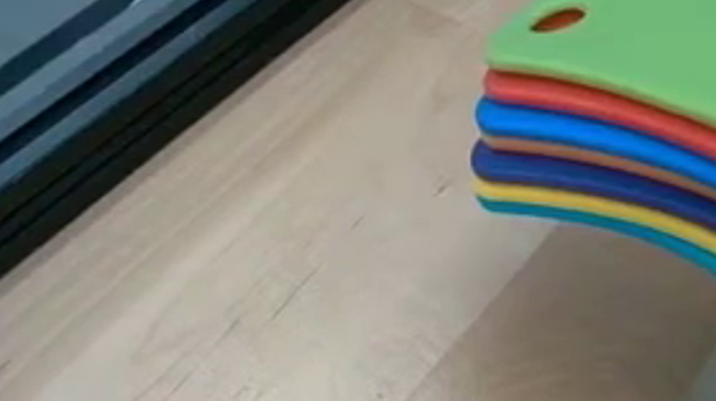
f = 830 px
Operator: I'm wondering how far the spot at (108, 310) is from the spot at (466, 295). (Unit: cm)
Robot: Roughly 8.2 cm in a straight line.
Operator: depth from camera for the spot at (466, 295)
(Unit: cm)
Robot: About 18.6 cm.
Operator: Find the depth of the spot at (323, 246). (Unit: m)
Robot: About 0.201 m from the camera.
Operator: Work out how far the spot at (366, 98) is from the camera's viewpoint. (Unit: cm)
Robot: 23.3 cm or so.
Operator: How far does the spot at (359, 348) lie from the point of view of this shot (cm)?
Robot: Around 18.1 cm.
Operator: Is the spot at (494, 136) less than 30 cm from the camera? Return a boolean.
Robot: True
